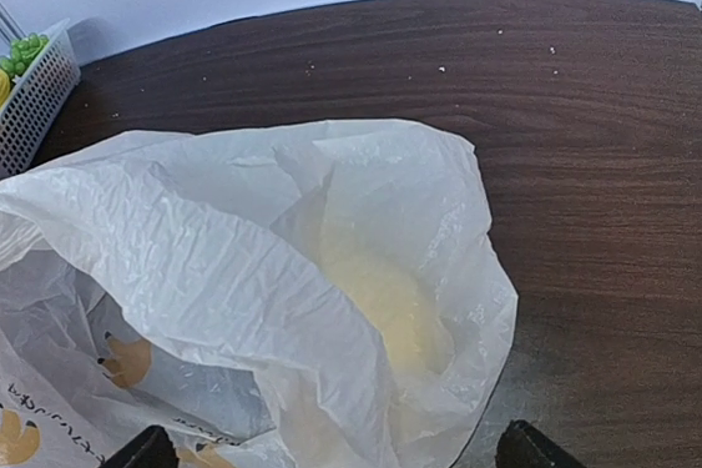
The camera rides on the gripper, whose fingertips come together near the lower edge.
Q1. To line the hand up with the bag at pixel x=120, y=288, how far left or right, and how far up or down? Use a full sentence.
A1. Lining the jaws up with the bag at pixel x=120, y=288 requires a translation of 59 mm to the left and 29 mm up.

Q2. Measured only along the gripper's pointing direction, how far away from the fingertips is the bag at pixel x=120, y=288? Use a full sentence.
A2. Projected onto the approach axis, the distance from the fingertips to the bag at pixel x=120, y=288 comes to 27 mm.

